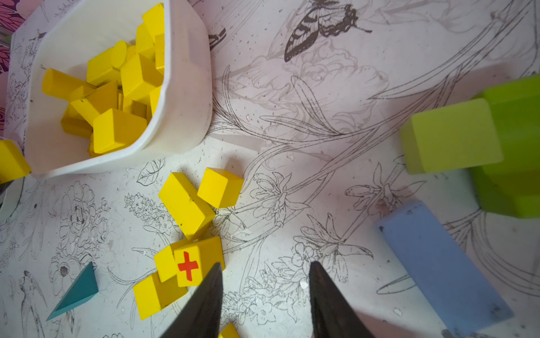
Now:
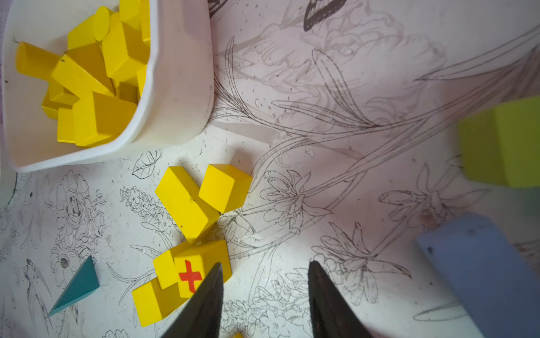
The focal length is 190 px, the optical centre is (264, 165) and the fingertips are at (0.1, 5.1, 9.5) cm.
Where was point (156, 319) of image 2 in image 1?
[155, 310]
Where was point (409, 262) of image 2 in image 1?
[371, 244]
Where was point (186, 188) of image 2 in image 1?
[186, 190]
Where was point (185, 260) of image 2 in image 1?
[184, 252]
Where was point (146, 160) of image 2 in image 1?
[150, 168]
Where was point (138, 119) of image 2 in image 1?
[152, 128]
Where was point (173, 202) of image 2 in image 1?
[174, 203]
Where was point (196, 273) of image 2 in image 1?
[193, 262]
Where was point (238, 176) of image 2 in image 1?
[231, 177]
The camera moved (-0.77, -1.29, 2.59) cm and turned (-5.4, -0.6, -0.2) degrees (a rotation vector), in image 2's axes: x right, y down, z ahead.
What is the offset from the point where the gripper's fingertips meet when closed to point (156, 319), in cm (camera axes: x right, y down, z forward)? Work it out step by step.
Match in image 1: (155, 310)
Lens distortion: small
Without the rotation = (155, 310) rotated by (5.4, 0.6, 0.2) degrees = (164, 282)
Parallax in y = 282 - 319 = -37 px
Pixels from centre = 282 - 165 = 117 px
Depth = (focal length * move down - pixels from centre * move ahead) / parallax = (190 * (-1.29) - 117 * 2.59) / (-37) = (-245.1 - 303.03) / (-37) = -548.13 / (-37) = 14.8 cm
Right of the camera ~ -8.5 cm
Down from the camera ~ 11.2 cm
From the fingertips = (right, down, depth) - fingertips = (-8.5, 11.2, 14.8) - (0.1, 5.1, 9.5) = (-8.6, 6.1, 5.3) cm
Between the fingers? no
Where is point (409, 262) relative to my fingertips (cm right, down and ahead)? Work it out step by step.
Match in image 1: (371, 244)
Lens distortion: small
Without the rotation = (371, 244) rotated by (5.4, 0.6, 0.2) degrees = (370, 224)
Parallax in x = 370 - 409 = -39 px
Pixels from centre = 370 - 264 = 106 px
Depth = (focal length * move right - pixels from centre * move ahead) / parallax = (190 * (-0.77) - 106 * 2.59) / (-39) = (-146.3 - 274.54) / (-39) = -420.84 / (-39) = 10.8 cm
Right of the camera ~ 8.2 cm
Down from the camera ~ 5.2 cm
From the fingertips = (right, down, depth) - fingertips = (8.2, 5.2, 10.8) - (0.1, 5.1, 9.5) = (8.1, 0.1, 1.3) cm
Between the fingers? no
